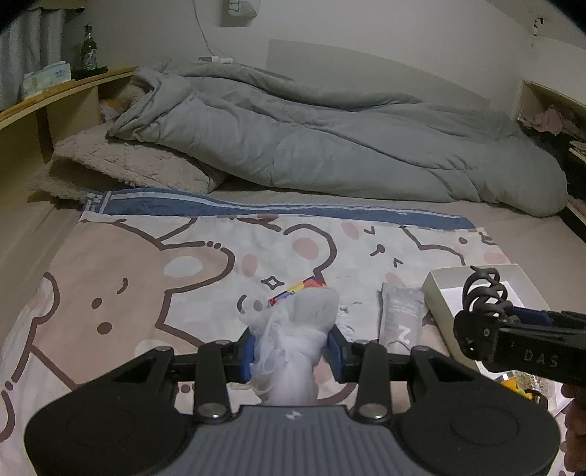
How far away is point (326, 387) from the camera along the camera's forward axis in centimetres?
31.2

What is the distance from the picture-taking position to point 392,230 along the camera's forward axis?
545mm

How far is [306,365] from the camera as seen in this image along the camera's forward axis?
0.380 ft

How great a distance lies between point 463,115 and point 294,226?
100.4cm

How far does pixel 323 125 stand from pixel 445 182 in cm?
41.8

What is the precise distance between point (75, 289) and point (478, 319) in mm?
528

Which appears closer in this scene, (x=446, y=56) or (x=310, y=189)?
(x=310, y=189)

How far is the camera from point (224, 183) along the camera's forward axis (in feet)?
2.335

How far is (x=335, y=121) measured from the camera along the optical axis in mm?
722

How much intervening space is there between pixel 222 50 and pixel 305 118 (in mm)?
573

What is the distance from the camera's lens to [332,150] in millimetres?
673

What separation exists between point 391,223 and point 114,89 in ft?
3.724

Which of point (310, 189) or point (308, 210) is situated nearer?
point (308, 210)

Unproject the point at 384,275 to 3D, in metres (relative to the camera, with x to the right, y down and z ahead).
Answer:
(0.167, 0.017, 0.477)

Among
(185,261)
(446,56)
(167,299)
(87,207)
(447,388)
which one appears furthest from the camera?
(446,56)

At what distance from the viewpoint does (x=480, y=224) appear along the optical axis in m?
0.692

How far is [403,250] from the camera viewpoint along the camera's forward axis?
0.522 meters

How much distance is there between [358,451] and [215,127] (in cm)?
65.9

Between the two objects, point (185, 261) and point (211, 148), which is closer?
point (185, 261)

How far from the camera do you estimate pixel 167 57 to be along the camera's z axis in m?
0.807

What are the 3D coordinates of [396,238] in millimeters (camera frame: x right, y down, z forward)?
(216, -58, 535)

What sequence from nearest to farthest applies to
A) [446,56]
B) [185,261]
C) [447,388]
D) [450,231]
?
[447,388] < [185,261] < [450,231] < [446,56]

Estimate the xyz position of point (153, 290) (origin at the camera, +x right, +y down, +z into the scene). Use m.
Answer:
(-0.220, 0.038, 0.394)
